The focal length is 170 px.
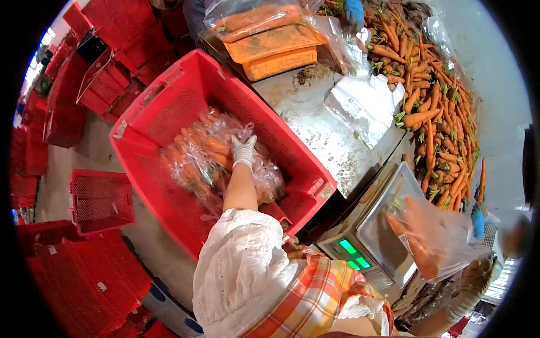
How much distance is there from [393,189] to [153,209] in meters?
0.63

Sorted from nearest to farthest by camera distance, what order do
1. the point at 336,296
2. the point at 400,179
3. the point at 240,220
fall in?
the point at 336,296
the point at 240,220
the point at 400,179

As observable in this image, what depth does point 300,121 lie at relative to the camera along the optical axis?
46.4cm

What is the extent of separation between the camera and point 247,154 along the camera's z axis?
0.50 meters

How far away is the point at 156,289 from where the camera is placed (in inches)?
34.00

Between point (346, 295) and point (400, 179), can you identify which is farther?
point (400, 179)

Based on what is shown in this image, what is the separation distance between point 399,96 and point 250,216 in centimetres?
65.1

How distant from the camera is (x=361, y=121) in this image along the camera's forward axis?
1.510 ft

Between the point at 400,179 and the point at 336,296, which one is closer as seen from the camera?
the point at 336,296

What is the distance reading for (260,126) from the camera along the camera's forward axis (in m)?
0.54

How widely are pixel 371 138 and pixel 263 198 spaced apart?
0.44 meters

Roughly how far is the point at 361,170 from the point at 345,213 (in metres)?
0.14

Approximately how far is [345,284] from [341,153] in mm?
356

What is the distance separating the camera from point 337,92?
451mm

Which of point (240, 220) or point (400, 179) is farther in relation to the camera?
point (400, 179)

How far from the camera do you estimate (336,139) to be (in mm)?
475

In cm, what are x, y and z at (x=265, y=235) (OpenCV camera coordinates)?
(-1.3, 9.9, 24.0)

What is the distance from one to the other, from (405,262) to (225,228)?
530 mm

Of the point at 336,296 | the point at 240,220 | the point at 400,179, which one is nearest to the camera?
the point at 336,296

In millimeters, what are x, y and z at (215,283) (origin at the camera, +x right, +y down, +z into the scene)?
(-63, 124, 148)

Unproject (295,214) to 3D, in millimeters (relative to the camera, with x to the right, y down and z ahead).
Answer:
(62, 132, 480)

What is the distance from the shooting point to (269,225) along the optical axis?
1.006 feet

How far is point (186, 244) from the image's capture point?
38.3 cm
